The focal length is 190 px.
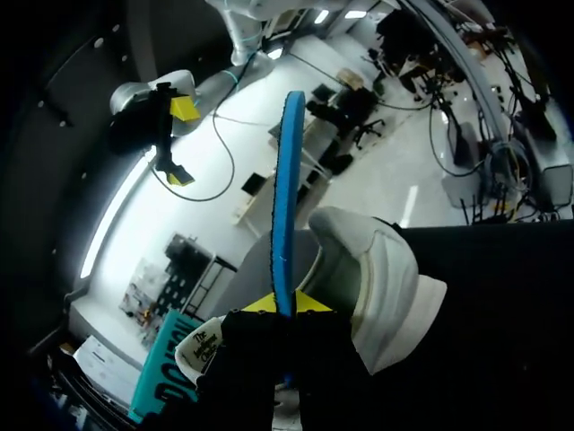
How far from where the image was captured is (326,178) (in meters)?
2.85

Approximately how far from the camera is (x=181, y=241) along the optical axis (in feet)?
7.45

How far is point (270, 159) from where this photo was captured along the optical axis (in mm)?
3111

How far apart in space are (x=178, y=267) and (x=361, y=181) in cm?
257.1

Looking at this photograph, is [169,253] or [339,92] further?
[339,92]

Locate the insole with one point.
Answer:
[287,171]

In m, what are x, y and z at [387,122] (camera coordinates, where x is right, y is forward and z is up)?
(1.516, 2.329, 1.494)

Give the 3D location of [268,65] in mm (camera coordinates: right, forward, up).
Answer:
(-69, 516, 564)

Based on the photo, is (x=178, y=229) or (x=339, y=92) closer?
(x=178, y=229)

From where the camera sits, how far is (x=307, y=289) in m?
0.14

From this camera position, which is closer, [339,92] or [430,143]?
[430,143]

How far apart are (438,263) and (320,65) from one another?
4997mm

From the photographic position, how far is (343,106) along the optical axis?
110.74 inches

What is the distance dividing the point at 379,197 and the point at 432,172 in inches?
21.82

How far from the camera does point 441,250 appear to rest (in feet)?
0.45

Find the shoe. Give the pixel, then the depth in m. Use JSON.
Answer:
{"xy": [380, 278], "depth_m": 0.101}

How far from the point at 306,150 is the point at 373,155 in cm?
154.7

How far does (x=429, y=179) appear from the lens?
1.11m

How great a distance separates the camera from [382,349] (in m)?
0.09
